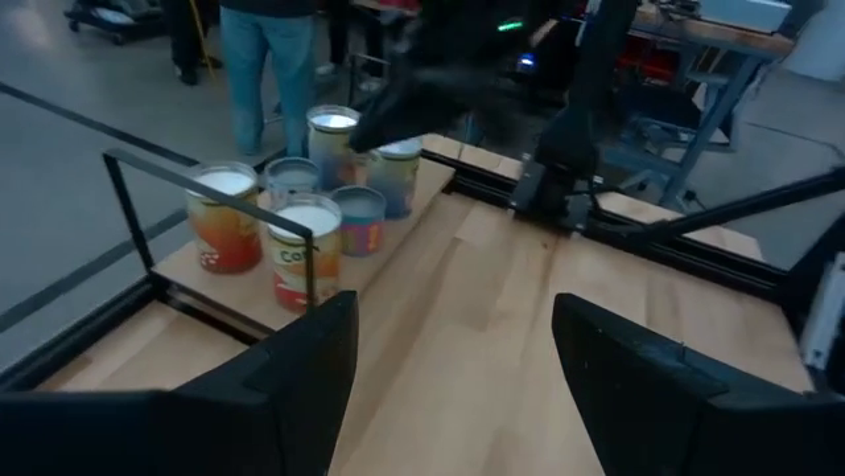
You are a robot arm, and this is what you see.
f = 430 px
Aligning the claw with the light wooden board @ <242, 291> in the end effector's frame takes 200mm to the left and 142mm down.
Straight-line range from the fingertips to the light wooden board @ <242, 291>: 386mm.
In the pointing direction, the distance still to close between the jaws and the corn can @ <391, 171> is 420mm.
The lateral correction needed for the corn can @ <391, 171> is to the left.
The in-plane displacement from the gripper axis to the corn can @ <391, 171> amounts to 53mm to the left and 41mm down.
